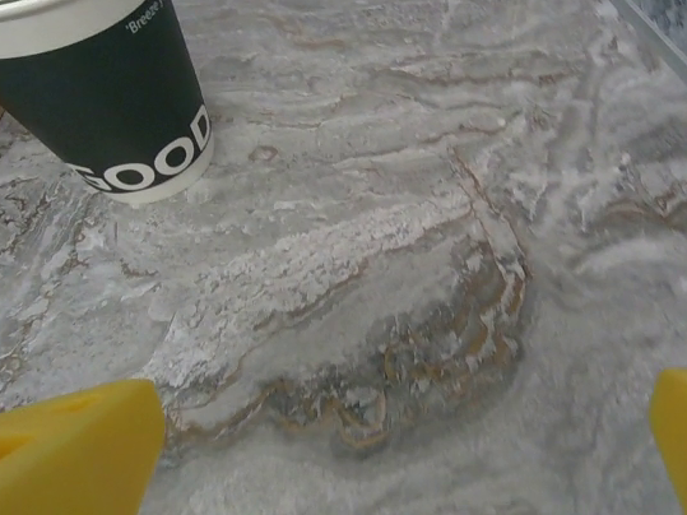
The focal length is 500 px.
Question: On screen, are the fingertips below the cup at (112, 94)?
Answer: Yes.

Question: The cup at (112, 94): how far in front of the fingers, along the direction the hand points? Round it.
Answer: 0.11 meters.

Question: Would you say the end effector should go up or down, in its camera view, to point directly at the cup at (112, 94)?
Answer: Up.

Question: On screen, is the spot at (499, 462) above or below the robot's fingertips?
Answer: Below.

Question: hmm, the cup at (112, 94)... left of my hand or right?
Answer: Left.

